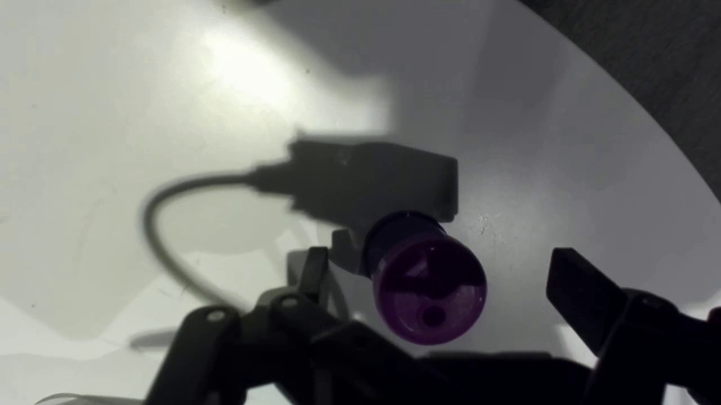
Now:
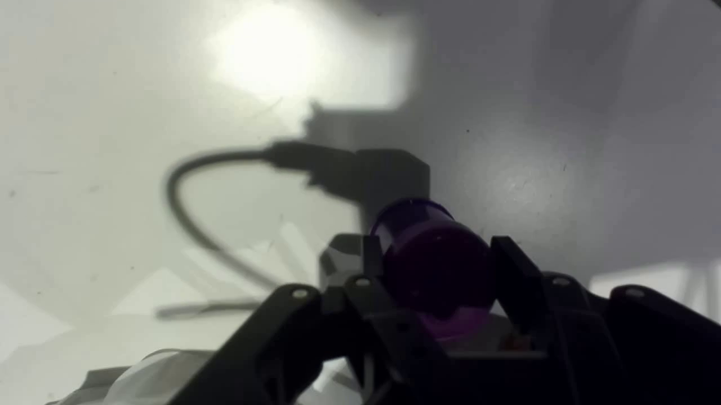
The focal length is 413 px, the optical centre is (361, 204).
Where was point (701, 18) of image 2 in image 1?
[612, 103]
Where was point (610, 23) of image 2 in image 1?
[528, 100]
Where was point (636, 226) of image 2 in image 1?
hidden
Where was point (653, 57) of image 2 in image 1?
[568, 135]
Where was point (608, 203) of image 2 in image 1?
[524, 269]
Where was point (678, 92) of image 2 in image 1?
[590, 169]
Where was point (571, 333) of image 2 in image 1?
on the gripper
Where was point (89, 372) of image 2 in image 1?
out of view
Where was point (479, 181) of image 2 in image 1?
hidden
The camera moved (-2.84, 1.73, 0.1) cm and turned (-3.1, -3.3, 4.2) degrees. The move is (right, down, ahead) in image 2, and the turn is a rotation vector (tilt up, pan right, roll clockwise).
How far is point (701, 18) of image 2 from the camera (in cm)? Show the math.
Same point in image 1: (612, 103)
Lens distortion: small
With the camera's turn undone = (612, 103) rotated by (3.1, 3.3, -4.2) degrees = (641, 55)
Shift in x = 641 - 701 = -60 px
Pixels from centre = 641 - 361 = 280 px
Depth = (focal length · move right - pixels from centre · move ahead) / shift = (413 · (-2.84) - 280 · 0.1) / (-60) = (-1172.92 - 28) / (-60) = -1200.92 / (-60) = 20.0 cm
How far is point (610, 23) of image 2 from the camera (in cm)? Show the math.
Same point in image 1: (528, 100)
Lens distortion: small
With the camera's turn undone = (528, 100) rotated by (3.1, 3.3, -4.2) degrees = (550, 59)
Shift in x = 550 - 610 = -60 px
Pixels from centre = 550 - 361 = 189 px
Depth = (focal length · move right - pixels from centre · move ahead) / shift = (413 · (-2.84) - 189 · 0.1) / (-60) = (-1172.92 - 18.9) / (-60) = -1191.82 / (-60) = 19.9 cm
